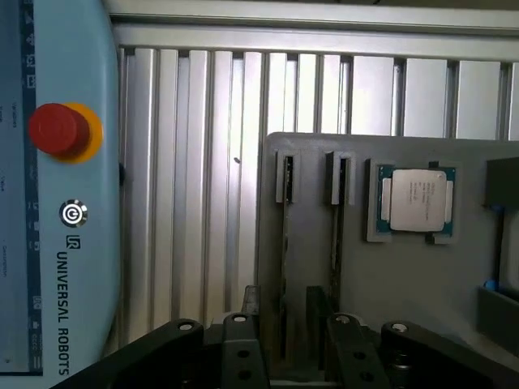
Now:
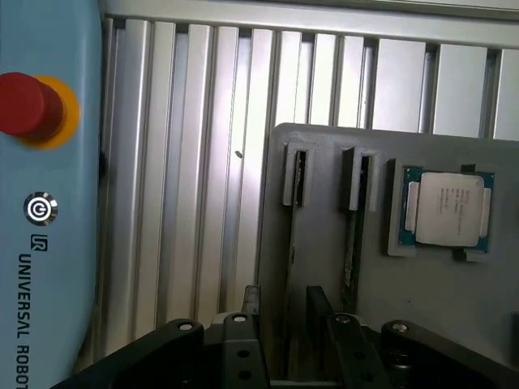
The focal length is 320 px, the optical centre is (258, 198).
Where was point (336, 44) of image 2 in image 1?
[316, 62]
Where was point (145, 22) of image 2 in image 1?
[152, 50]
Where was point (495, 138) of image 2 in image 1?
[457, 137]
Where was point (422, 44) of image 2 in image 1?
[391, 59]
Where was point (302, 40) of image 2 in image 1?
[288, 60]
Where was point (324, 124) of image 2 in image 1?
[309, 131]
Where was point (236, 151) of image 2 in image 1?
[234, 158]
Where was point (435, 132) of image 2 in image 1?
[405, 134]
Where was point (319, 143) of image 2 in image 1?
[304, 148]
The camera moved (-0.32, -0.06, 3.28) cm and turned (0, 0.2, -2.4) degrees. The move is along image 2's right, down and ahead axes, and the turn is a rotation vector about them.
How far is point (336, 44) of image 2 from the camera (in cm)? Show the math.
Match in image 1: (316, 62)
Lens distortion: small
With the camera's turn undone = (316, 62) rotated by (0, -0.2, 2.4) degrees = (320, 65)
Disparity in y = 65 − 44 = 21 px
Pixels from centre = 65 − 198 = -133 px
Depth = (focal length × move down − pixels from centre × move ahead) / disparity = (320 × (-0.06) − (-133) × 3.28) / 21 = (-19.2 − (-436.24)) / 21 = 417.04 / 21 = 19.9 cm
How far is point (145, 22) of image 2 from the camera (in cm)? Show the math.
Match in image 1: (152, 50)
Lens distortion: small
With the camera's turn undone = (152, 50) rotated by (0, -0.2, 2.4) degrees = (157, 45)
Disparity in y = 45 − 22 = 23 px
Pixels from centre = 45 − 198 = -153 px
Depth = (focal length × move down − pixels from centre × move ahead) / disparity = (320 × (-0.06) − (-153) × 3.28) / 23 = (-19.2 − (-501.84)) / 23 = 482.64 / 23 = 21.0 cm
